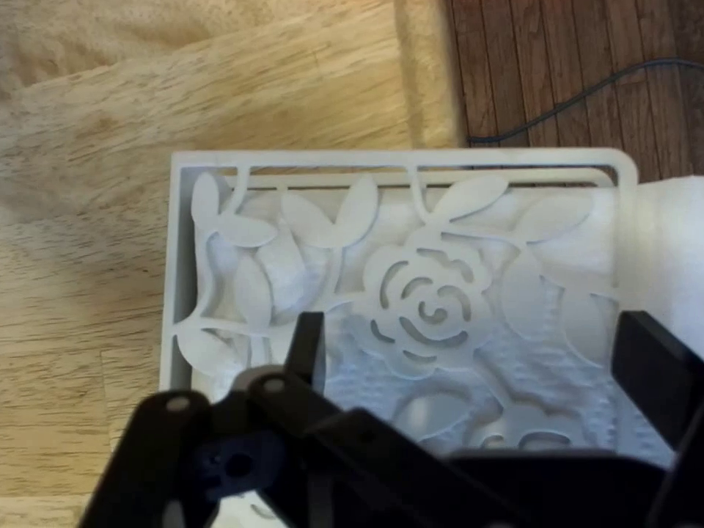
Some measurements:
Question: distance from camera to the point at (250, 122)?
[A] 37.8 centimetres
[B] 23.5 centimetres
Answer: B

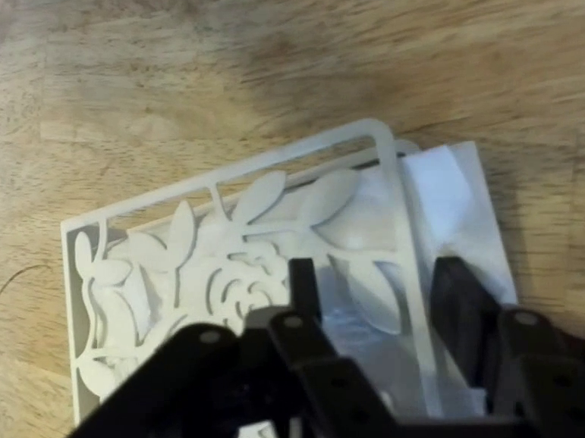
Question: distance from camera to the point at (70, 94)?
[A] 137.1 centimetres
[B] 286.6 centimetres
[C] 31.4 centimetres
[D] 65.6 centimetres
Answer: C

